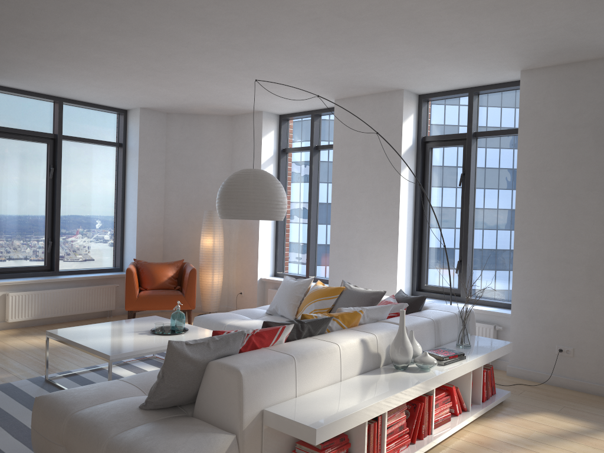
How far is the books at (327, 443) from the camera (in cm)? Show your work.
Edges: (297, 443), (347, 435)
Actual size: about 28.2 cm
Size in the image = sqrt((347 - 297)^2 + (443 - 435)^2) = 51 px
Focal length: about 520 px
Distance = focal length * actual size / size in the image = 520 * 28.2 / 51 = 287.5 cm
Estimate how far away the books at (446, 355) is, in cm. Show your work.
Edges: (428, 354), (464, 354)
Actual size: about 26.0 cm
Size in the image = 464 - 428 = 36 px
Distance = focal length * actual size / size in the image = 520 * 26.0 / 36 = 375.6 cm
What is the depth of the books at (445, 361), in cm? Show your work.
Edges: (429, 355), (463, 354)
Actual size: about 25.0 cm
Size in the image = sqrt((463 - 429)^2 + (355 - 354)^2) = 34 px
Distance = focal length * actual size / size in the image = 520 * 25.0 / 34 = 382.4 cm
